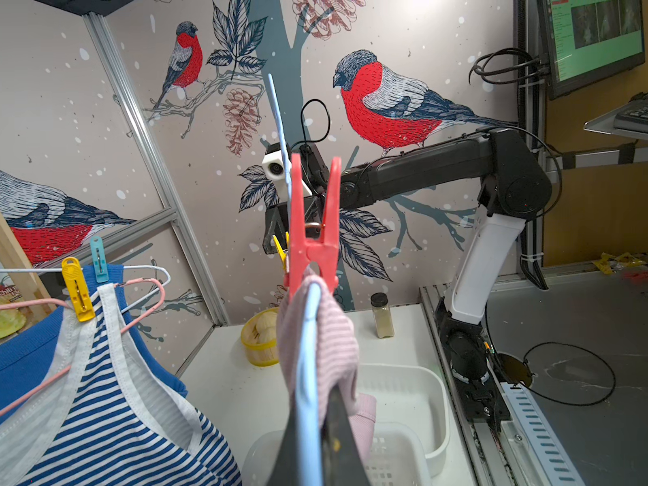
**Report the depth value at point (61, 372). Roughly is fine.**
Approx. 0.25 m.

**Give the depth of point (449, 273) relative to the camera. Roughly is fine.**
Approx. 0.86 m.

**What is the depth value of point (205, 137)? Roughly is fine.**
Approx. 0.79 m.

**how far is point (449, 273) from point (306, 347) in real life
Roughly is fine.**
Approx. 0.88 m.

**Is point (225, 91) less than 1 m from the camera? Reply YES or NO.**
YES.

